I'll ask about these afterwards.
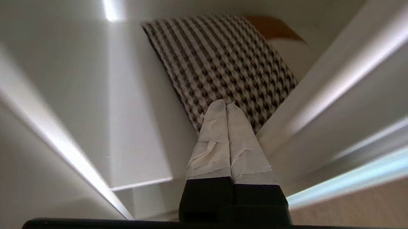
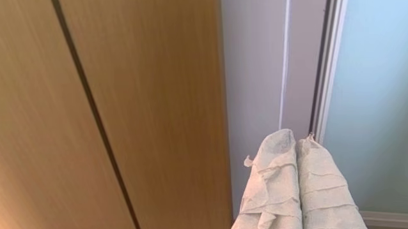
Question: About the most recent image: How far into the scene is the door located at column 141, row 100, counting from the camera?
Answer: 0.507 m.

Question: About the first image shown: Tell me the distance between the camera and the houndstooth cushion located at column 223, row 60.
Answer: 0.468 m.

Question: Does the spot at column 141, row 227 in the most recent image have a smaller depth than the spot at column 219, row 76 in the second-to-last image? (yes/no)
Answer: No.

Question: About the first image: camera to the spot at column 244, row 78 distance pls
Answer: 0.447 m.

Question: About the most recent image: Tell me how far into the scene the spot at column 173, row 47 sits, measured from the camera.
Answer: 0.453 m.

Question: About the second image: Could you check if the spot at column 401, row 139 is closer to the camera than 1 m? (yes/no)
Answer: Yes.

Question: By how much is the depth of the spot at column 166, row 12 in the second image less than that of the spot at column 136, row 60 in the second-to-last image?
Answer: 0.140 m.

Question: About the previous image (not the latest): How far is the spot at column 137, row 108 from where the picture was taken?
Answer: 0.478 m.

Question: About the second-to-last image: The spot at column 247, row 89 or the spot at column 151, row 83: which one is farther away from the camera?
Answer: The spot at column 151, row 83.

